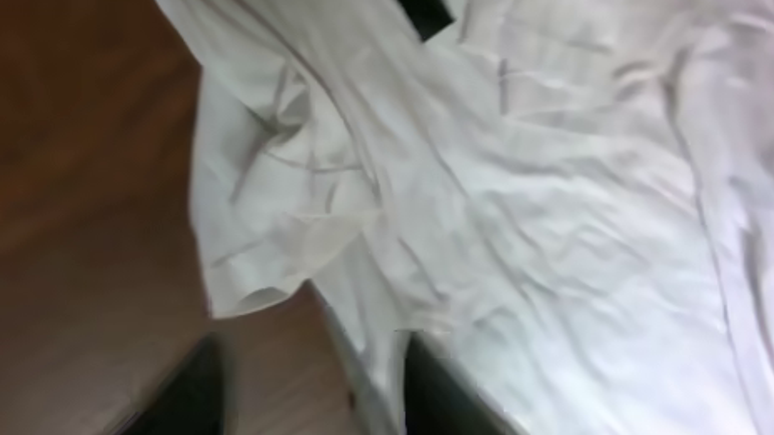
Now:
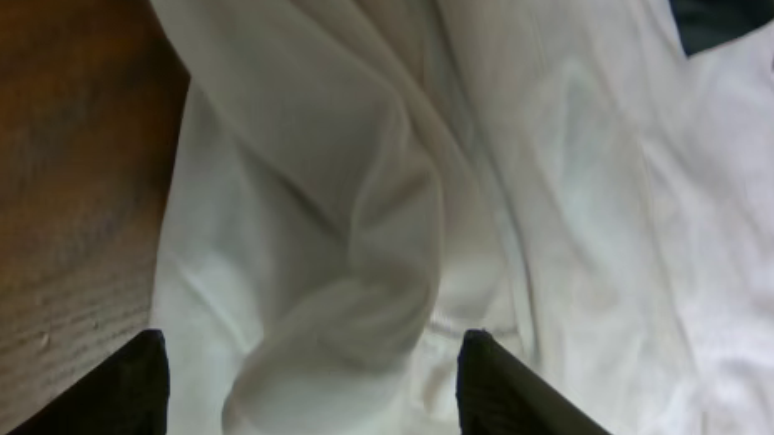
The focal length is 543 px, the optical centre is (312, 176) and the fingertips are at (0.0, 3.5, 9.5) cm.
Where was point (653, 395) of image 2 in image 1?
[443, 204]
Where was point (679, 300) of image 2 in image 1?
[443, 155]
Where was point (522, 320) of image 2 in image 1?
[365, 166]
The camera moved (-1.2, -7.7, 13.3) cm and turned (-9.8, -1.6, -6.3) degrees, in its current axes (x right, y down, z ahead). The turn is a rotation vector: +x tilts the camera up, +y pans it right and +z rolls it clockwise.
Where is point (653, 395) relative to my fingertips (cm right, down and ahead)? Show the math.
Match in image 1: (443, 204)
Lens distortion: small
With the camera's turn undone = (443, 204) rotated by (9.8, 1.6, 6.3) degrees = (461, 126)
Shift in y = 126 − 395 = -269 px
Pixels from centre = 126 − 176 = -50 px
Depth = (focal length × move down − pixels from centre × move ahead) ÷ shift = (543 × (-7.7) − (-50) × 13.3) ÷ (-269) = (-4181.1 − (-665)) ÷ (-269) = -3516.1 ÷ (-269) = 13.1 cm
Right of the camera = (x − centre x) × depth ÷ focal length = (653 − 312) × 13.1 ÷ 543 = 8.2 cm
Down from the camera = (y − centre y) × depth ÷ focal length = (395 − 176) × 13.1 ÷ 543 = 5.3 cm
Offset = (right, down, depth) − fingertips = (8.2, 5.3, 13.1) − (0.0, 3.5, 9.5) = (8.2, 1.8, 3.6) cm
Between the fingers? no
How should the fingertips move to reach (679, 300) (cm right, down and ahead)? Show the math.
Match in image 1: (443, 155)
Lens distortion: small
With the camera's turn undone = (443, 155) rotated by (9.8, 1.6, 6.3) degrees = (469, 76)
Shift in y = 76 − 300 = -224 px
Pixels from centre = 76 − 176 = -100 px
Depth = (focal length × move down − pixels from centre × move ahead) ÷ shift = (543 × (-7.7) − (-100) × 13.3) ÷ (-224) = (-4181.1 − (-1330)) ÷ (-224) = -2851.1 ÷ (-224) = 12.7 cm
Right of the camera ≈ 8.7 cm
Down from the camera ≈ 3.0 cm
Offset = (right, down, depth) − fingertips = (8.7, 3.0, 12.7) − (0.0, 3.5, 9.5) = (8.7, -0.5, 3.2) cm
Between the fingers? no
